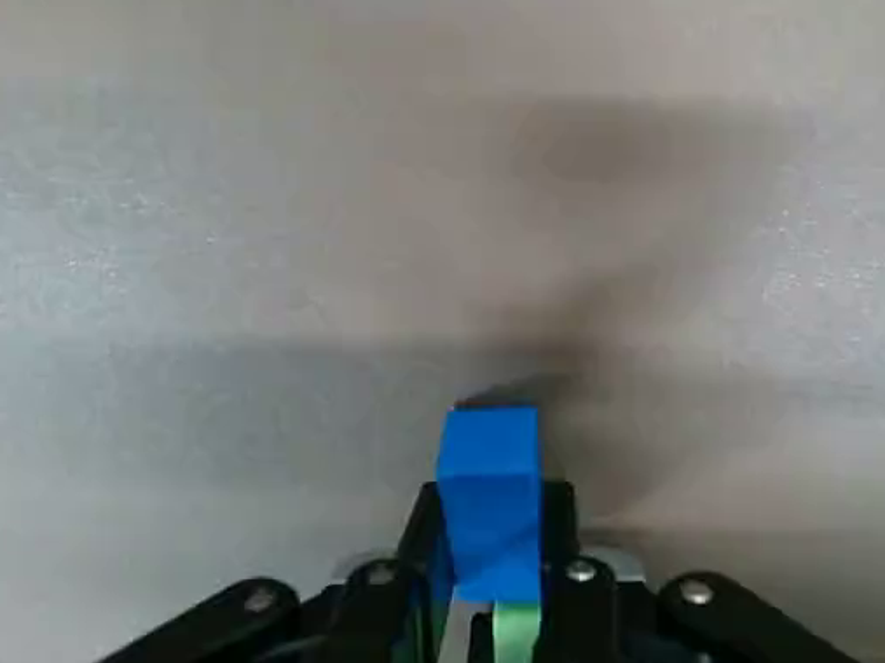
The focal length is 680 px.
1. Work out how far the blue cube located at <491, 491> is from the camera's viewpoint. (Unit: cm)
Somewhere near 12.3 cm.
2. I need the actual distance from the blue cube located at <491, 491> to the green cube located at <512, 639>, not the on-screen one. (Unit: cm)
Somewhere around 3.9 cm.
3. I want to know how far the green cube located at <512, 639> is from the camera. (Unit: cm)
Estimated at 13.8 cm.
4. I'm about to grab the blue cube located at <491, 491>. How wide is it in cm?
1.8 cm or so.
